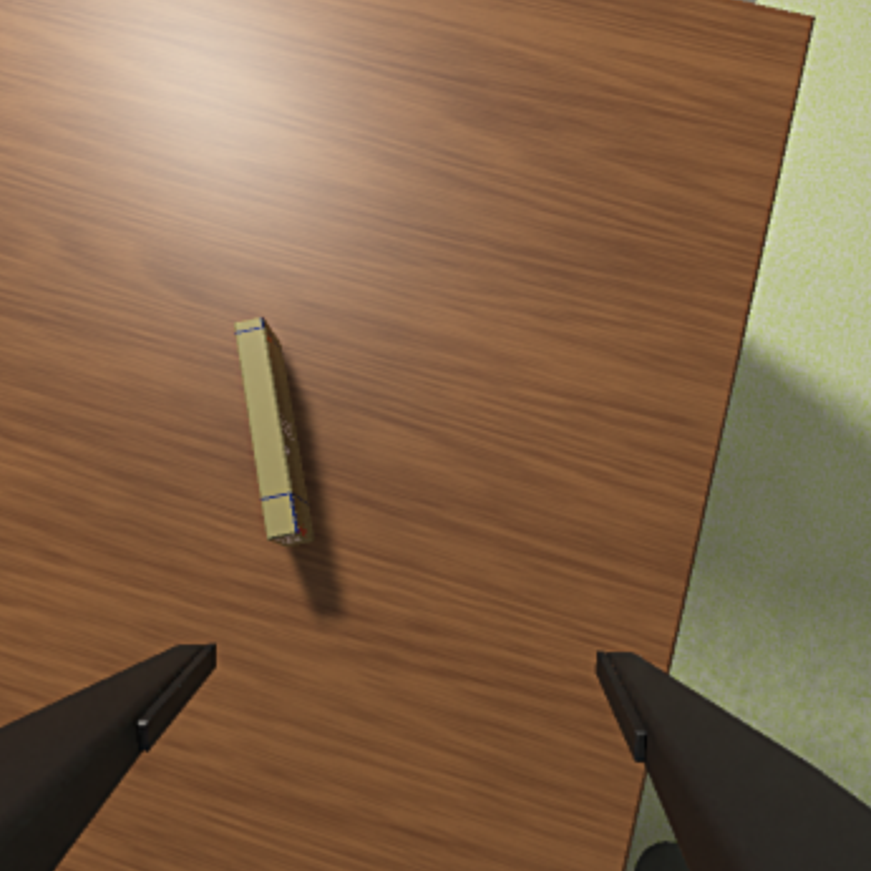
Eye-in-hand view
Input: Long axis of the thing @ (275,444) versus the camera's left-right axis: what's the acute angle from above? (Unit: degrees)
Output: 78°
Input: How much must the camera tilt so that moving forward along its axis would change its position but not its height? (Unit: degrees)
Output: 76°
